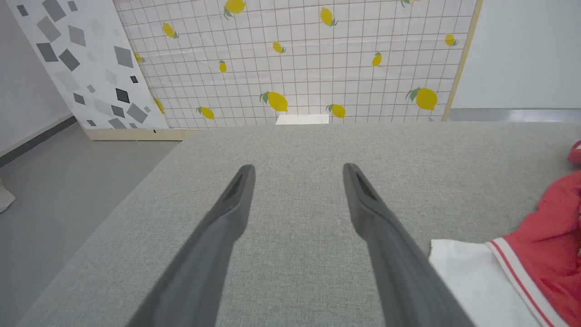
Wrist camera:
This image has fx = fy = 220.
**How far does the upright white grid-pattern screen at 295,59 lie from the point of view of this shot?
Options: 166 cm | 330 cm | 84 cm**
84 cm

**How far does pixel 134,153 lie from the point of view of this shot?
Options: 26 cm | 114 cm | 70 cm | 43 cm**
114 cm

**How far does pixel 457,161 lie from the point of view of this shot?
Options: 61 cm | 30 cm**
30 cm

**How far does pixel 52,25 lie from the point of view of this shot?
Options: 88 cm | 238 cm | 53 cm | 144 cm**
88 cm

